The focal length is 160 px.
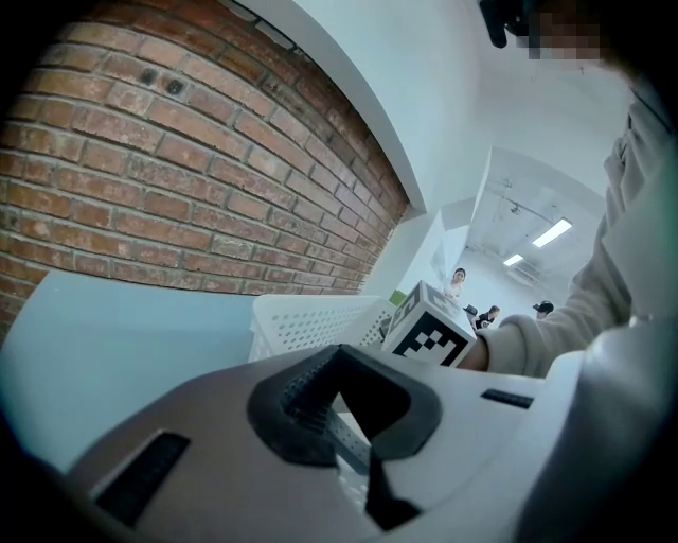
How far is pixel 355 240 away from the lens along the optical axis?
73.8 centimetres

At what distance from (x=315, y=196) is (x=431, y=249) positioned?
91.1 centimetres

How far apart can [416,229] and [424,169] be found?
359mm

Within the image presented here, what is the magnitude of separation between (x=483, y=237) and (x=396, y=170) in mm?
4976

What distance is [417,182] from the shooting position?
60.2 cm

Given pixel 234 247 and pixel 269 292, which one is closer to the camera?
pixel 234 247

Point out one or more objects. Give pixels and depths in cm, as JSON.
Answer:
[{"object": "basket", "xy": [308, 318], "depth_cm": 22.6}]

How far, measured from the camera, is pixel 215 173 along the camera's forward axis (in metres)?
0.276

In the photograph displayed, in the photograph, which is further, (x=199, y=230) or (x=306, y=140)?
(x=306, y=140)

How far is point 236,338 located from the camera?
1.042 feet

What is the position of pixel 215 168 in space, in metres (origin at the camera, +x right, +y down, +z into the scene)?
(-0.275, -0.223, 0.270)

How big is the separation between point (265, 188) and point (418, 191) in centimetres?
65.9

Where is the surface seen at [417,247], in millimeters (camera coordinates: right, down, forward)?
(452, -114, 850)

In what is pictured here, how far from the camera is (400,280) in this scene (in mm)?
879

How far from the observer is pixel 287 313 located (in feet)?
0.624

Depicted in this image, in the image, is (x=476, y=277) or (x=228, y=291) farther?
(x=476, y=277)

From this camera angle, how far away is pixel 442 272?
3.022 m

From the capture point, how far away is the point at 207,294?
37.9 cm
